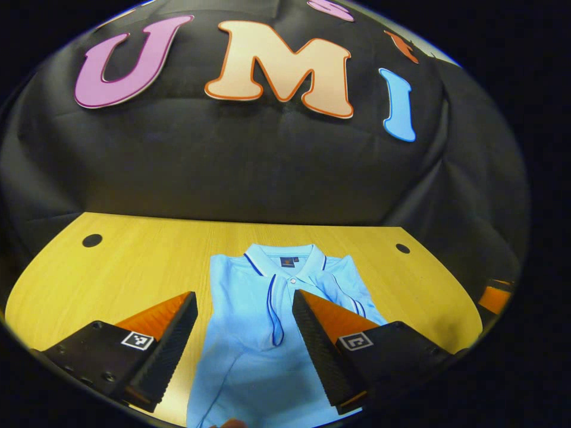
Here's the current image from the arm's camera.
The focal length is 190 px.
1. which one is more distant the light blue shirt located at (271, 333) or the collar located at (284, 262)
The collar.
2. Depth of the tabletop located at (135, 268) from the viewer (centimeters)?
23 centimeters.
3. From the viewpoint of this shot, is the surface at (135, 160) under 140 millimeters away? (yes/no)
No.
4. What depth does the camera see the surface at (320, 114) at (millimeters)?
355 millimeters.
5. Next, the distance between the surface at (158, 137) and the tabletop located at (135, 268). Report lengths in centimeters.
29 centimeters.
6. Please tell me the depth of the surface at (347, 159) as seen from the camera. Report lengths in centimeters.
43 centimeters.
